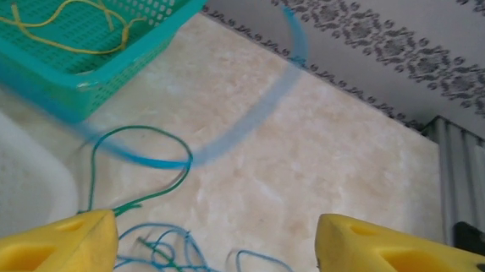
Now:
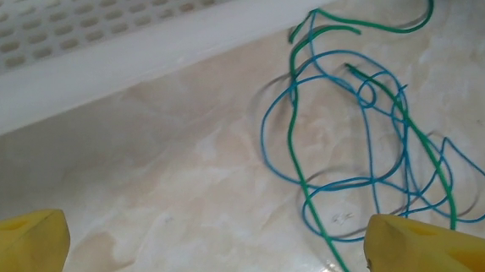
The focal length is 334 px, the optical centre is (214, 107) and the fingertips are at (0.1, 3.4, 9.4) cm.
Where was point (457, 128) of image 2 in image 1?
[248, 236]
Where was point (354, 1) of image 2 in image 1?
[127, 184]
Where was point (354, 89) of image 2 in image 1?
[147, 261]
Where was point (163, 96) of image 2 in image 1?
out of view
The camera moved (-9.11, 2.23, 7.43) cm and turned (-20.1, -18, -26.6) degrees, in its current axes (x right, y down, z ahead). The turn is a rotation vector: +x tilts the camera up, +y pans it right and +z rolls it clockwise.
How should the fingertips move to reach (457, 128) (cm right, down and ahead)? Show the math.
Match in image 1: (248, 236)
Lens distortion: small
Without the rotation = (248, 236) rotated by (20.1, 18, 26.6) degrees = (315, 145)
Disparity in x = 315 - 457 = -142 px
Pixels from centre = 315 - 214 = 101 px
Depth = (focal length * move right - pixels from centre * move ahead) / disparity = (334 * (-9.11) - 101 * 7.43) / (-142) = (-3042.74 - 750.43) / (-142) = -3793.17 / (-142) = 26.7 cm
Right of the camera ≈ 19.7 cm
Down from the camera ≈ 1.7 cm
From the fingertips = (right, down, depth) - fingertips = (19.7, 1.7, 26.7) - (0.1, 3.4, 9.4) = (19.6, -1.7, 17.3) cm
Would the fingertips close on that exact spot? no
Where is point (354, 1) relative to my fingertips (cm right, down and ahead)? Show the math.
Match in image 1: (127, 184)
Lens distortion: small
Without the rotation = (127, 184) rotated by (20.1, 18, 26.6) degrees = (234, 46)
Disparity in x = 234 - 354 = -120 px
Pixels from centre = 234 - 214 = 20 px
Depth = (focal length * move right - pixels from centre * move ahead) / disparity = (334 * (-9.11) - 20 * 7.43) / (-120) = (-3042.74 - 148.6) / (-120) = -3191.34 / (-120) = 26.6 cm
Right of the camera ≈ 11.2 cm
Down from the camera ≈ -8.6 cm
From the fingertips = (right, down, depth) - fingertips = (11.2, -8.6, 26.6) - (0.1, 3.4, 9.4) = (11.1, -12.0, 17.2) cm
Would the fingertips close on that exact spot? no
